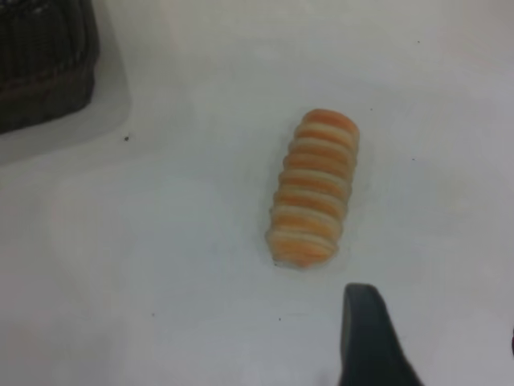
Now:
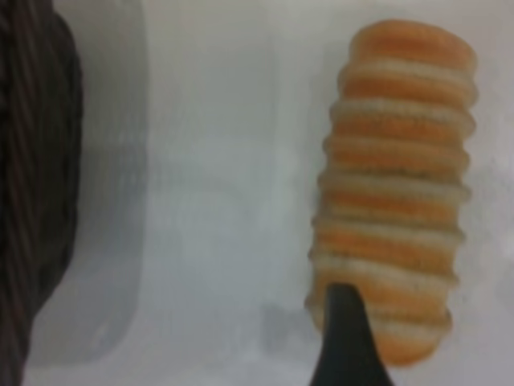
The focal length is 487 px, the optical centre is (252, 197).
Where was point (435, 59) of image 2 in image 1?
[338, 126]
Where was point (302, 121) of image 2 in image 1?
[275, 157]
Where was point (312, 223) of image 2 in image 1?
[275, 194]
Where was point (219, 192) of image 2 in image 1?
[227, 186]
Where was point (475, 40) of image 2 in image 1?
[364, 130]
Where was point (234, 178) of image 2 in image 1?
[236, 180]
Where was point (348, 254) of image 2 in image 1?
[290, 204]
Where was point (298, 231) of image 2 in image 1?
[267, 209]
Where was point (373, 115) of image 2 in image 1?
[308, 145]
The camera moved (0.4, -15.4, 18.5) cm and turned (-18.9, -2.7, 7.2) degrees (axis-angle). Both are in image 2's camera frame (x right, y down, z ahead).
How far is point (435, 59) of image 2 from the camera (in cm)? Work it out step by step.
In image 1: (338, 126)
Lens distortion: small
Without the rotation = (338, 126) rotated by (18.9, 2.7, -7.2) degrees = (352, -68)
Shift in y = -68 − 59 = -127 px
Pixels from centre = -68 − 197 = -265 px
Depth = (focal length × move down − pixels from centre × move ahead) / shift = (487 × (-15.4) − (-265) × 18.5) / (-127) = (-7499.8 − (-4902.5)) / (-127) = -2597.3 / (-127) = 20.5 cm
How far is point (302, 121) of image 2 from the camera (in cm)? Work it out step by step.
In image 1: (275, 157)
Lens distortion: small
Without the rotation = (275, 157) rotated by (18.9, 2.7, -7.2) degrees = (285, -20)
Shift in y = -20 − 121 = -141 px
Pixels from centre = -20 − 197 = -217 px
Depth = (focal length × move down − pixels from centre × move ahead) / shift = (487 × (-15.4) − (-217) × 18.5) / (-141) = (-7499.8 − (-4014.5)) / (-141) = -3485.3 / (-141) = 24.7 cm
